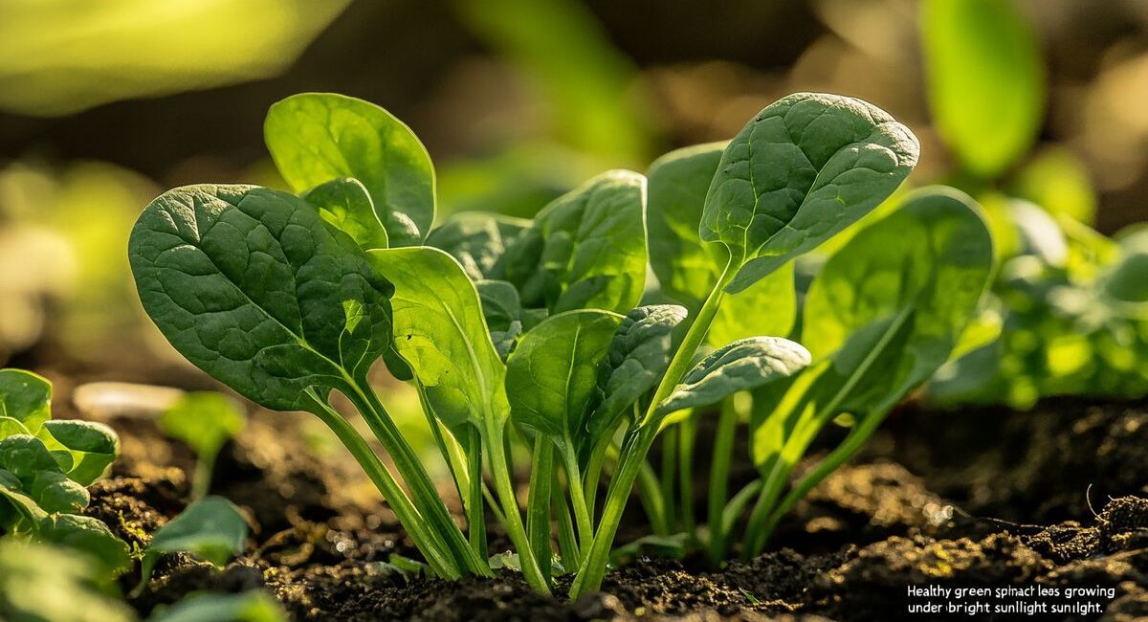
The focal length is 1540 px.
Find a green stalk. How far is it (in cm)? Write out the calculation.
Pixel: (644, 441)
Opposite edges: (573, 597), (731, 257)
Apparent span = √((731 - 573)² + (597 - 257)²) = 375 px
Physical span ≈ 7.6 cm
Distance from the camera = focal length × physical span / apparent span = 1540 × 7.6 / 375 = 31.2 cm
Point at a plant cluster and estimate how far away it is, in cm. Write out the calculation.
Pixel: (569, 313)
Opposite edges: (149, 313), (969, 313)
Apparent span = 969 - 149 = 820 px
Physical span ≈ 17.0 cm
Distance from the camera = focal length × physical span / apparent span = 1540 × 17.0 / 820 = 31.9 cm
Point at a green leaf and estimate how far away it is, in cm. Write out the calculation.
Pixel: (259, 291)
Opposite edges: (138, 222), (374, 359)
Apparent span = √((374 - 138)² + (359 - 222)²) = 273 px
Physical span ≈ 5.5 cm
Distance from the camera = focal length × physical span / apparent span = 1540 × 5.5 / 273 = 31.0 cm
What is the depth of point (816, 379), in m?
0.368
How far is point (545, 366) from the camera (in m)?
0.305
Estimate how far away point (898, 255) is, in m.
0.369
